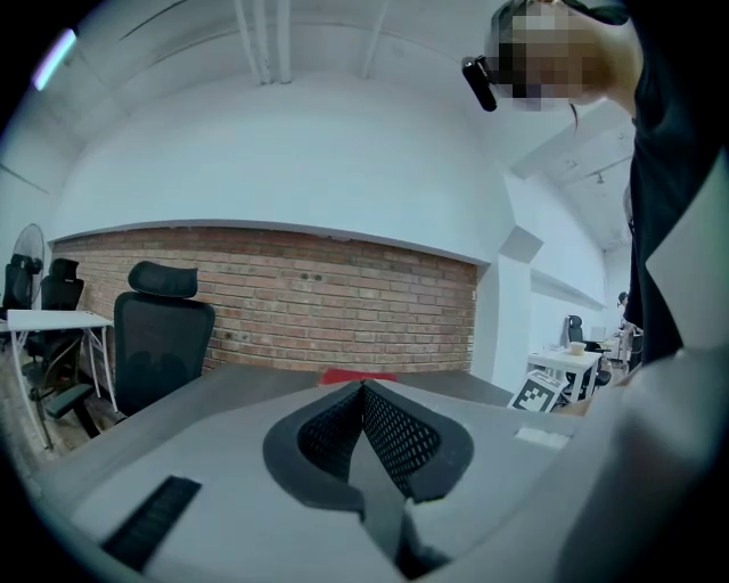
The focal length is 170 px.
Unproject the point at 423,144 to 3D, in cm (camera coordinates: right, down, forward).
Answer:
(42.9, -108.2, 100.0)

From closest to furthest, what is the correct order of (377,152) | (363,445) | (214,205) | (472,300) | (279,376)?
(363,445) → (279,376) → (214,205) → (377,152) → (472,300)

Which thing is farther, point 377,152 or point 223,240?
point 377,152

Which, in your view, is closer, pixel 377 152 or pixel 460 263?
pixel 377 152

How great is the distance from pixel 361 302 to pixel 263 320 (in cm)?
54.7

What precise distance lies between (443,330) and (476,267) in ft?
1.843

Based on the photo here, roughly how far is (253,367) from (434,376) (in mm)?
884

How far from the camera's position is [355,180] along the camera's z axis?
866 millimetres

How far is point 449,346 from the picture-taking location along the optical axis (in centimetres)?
105.9

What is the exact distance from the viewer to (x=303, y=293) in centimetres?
89.9

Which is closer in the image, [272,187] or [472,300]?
[272,187]

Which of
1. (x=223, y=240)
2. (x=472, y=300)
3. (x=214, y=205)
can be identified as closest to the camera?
(x=214, y=205)

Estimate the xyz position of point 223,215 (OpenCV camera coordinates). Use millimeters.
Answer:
(-731, -392, 705)

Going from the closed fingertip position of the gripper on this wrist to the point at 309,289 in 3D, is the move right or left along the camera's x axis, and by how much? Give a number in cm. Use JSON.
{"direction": "left", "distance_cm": 30.8}

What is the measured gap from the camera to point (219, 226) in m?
0.762

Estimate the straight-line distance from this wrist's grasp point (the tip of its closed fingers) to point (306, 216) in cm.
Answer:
86.0

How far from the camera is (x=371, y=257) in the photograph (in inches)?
39.19

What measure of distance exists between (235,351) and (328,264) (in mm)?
717

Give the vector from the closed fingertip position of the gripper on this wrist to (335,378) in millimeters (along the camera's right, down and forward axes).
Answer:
(-118, 277, 493)

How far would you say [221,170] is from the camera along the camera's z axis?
2.328ft

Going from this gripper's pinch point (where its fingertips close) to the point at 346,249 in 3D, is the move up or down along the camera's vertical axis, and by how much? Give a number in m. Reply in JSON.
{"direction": "up", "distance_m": 0.290}

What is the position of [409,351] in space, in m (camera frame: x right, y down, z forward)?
(0.272, 0.367, 0.996)

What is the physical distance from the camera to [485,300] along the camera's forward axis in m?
1.055

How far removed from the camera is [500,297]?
0.950 meters

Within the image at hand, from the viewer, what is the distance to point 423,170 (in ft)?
3.174

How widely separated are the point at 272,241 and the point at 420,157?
3.643 ft

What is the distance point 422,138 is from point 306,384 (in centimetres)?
170.2
